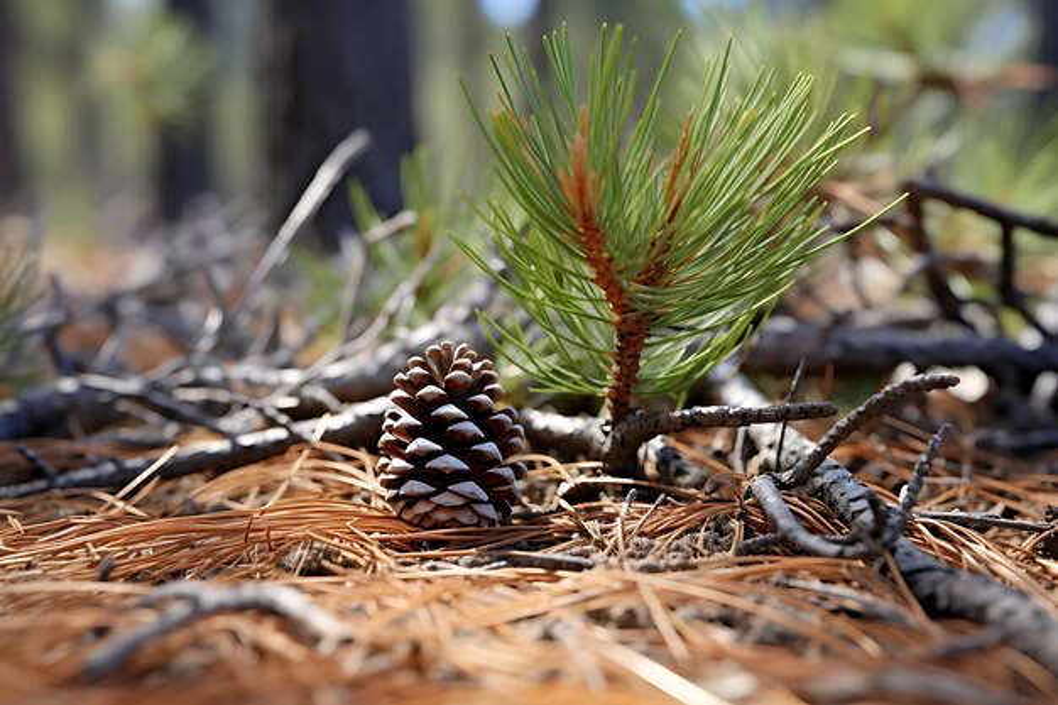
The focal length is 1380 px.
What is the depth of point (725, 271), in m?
0.460
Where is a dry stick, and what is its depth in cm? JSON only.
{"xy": [651, 426], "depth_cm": 47.9}
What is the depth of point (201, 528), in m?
0.476
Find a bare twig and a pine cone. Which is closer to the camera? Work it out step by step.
Bare twig: pixel (210, 606), depth ≈ 36.5 cm
Pine cone: pixel (450, 442), depth ≈ 49.4 cm
Depths: 36.5 < 49.4
Answer: bare twig
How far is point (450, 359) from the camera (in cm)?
51.0
